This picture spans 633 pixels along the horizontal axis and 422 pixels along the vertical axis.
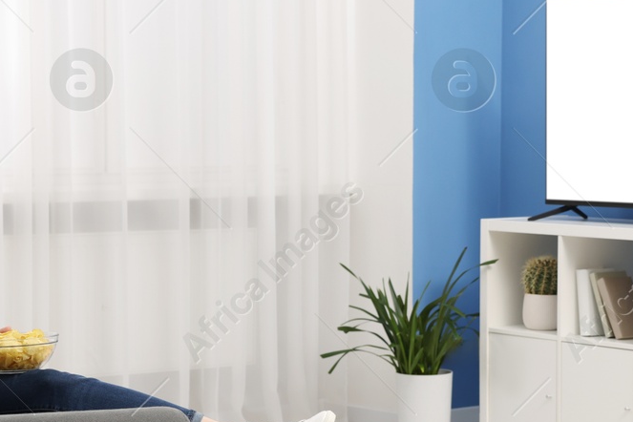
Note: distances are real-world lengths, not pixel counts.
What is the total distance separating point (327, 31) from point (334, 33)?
0.03m

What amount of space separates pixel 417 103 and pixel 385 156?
0.23m

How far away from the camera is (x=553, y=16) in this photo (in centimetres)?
539

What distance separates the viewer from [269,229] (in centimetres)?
559

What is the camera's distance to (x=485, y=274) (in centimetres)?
542

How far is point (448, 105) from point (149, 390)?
155cm

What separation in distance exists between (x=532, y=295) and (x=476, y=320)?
0.61 meters

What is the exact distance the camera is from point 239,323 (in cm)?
555

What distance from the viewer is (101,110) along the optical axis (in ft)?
17.1

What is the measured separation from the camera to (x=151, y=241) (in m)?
5.35

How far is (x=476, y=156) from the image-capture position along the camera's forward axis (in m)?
5.95

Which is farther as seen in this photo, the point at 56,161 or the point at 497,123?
the point at 497,123

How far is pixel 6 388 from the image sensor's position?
11.2ft

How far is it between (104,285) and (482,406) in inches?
54.1

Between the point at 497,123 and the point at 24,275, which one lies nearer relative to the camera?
the point at 24,275

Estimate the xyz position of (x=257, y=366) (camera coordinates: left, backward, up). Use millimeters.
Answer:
(214, -5639, -561)

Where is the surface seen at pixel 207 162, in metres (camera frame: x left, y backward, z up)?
(0.38, -5.47, 0.17)

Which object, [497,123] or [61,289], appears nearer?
[61,289]

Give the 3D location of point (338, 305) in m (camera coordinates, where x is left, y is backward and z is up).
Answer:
(-0.08, -5.84, -0.35)

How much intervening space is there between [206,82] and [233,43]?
175mm

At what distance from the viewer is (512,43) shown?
5.97 m
